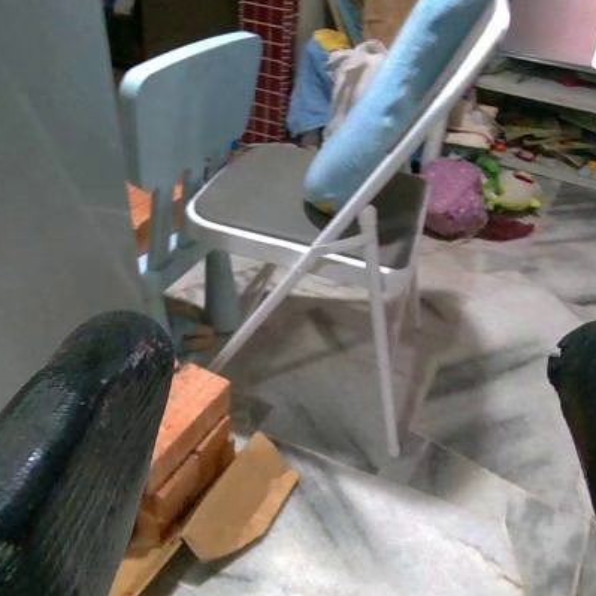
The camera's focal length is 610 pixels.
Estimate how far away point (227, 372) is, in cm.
122.6
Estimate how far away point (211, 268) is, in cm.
121.0
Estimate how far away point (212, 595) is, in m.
0.865
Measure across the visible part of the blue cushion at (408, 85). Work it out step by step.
Real size ~ 7.4 cm
Edge pixels: (381, 67), (424, 95)
Size in the image = sqrt((424 - 381)**2 + (95 - 67)**2) = 51 px
